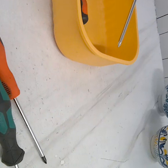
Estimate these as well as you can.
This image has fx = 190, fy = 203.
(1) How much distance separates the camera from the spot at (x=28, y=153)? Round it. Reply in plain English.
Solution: The range from the camera to the spot at (x=28, y=153) is 23 cm.
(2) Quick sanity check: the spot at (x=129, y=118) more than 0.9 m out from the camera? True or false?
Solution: False
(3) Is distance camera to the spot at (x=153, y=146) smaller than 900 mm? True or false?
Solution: True
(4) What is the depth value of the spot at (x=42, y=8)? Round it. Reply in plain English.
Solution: The range from the camera to the spot at (x=42, y=8) is 29 cm.
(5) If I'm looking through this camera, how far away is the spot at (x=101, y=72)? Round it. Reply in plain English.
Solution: From the viewpoint of this photo, the spot at (x=101, y=72) is 40 cm away.
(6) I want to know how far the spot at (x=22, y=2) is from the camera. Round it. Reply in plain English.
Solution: The z-distance from the camera to the spot at (x=22, y=2) is 26 cm.
